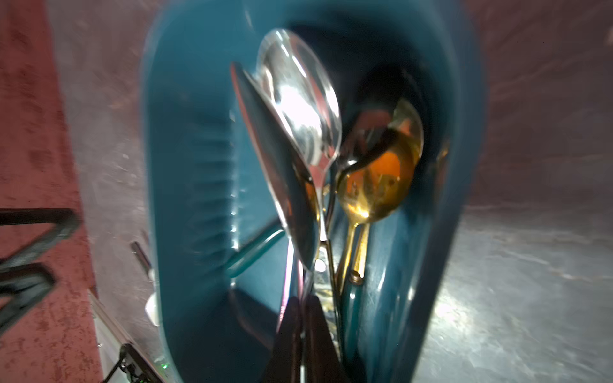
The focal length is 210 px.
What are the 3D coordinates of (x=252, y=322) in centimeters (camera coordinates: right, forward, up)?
(-4.7, 20.0, -11.7)

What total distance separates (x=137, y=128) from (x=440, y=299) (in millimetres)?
350

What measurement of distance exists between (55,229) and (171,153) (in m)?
0.124

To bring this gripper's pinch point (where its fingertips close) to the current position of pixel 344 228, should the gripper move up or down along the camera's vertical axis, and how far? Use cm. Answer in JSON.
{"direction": "up", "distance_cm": 2.6}

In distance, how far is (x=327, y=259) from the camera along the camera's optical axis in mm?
130

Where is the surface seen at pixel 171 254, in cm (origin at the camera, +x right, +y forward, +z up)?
(-9.4, 15.4, -4.5)

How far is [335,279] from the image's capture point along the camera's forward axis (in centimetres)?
13.5

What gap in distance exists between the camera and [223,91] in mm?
152

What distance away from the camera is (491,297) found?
110mm

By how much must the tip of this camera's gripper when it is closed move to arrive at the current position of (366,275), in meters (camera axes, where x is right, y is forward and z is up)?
(0.040, 0.042, -0.002)

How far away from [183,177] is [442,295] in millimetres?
176

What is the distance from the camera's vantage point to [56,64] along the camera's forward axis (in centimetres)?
39.3

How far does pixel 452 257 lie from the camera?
0.380 feet

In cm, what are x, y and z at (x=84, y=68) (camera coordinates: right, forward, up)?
(-33.5, 32.8, 16.9)

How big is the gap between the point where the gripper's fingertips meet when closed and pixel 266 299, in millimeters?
110

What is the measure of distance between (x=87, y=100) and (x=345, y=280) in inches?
18.12

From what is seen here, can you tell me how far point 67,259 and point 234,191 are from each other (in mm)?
590

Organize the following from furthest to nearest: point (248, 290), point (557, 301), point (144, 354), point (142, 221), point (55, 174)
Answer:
point (55, 174) → point (144, 354) → point (142, 221) → point (248, 290) → point (557, 301)

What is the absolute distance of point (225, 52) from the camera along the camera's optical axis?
127 millimetres

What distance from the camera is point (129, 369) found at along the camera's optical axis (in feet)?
1.344

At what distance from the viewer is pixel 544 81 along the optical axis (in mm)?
88

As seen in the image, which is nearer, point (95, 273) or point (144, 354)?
point (144, 354)

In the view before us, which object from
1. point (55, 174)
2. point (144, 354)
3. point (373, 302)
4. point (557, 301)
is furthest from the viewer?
point (55, 174)

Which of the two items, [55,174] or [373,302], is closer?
[373,302]

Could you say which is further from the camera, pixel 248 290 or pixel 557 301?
pixel 248 290

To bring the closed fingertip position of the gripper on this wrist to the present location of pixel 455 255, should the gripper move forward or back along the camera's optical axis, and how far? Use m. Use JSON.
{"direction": "forward", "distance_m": 0.020}

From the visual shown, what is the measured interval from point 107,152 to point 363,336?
1.379 feet
